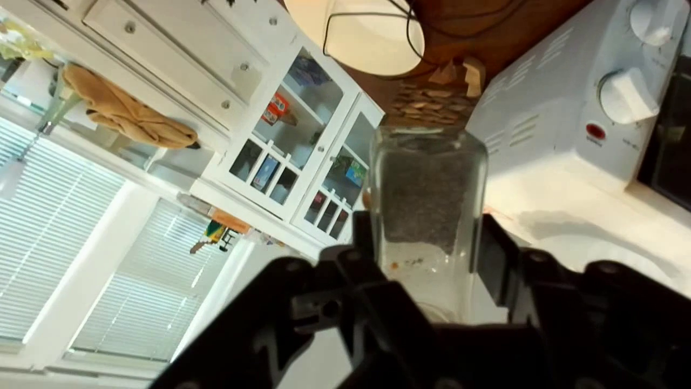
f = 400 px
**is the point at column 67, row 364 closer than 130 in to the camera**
yes

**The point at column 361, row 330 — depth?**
3.8 in

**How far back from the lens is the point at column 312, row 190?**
85.6 in

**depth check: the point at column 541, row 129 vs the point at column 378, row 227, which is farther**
the point at column 541, row 129

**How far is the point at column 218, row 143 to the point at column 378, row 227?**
65.2 in

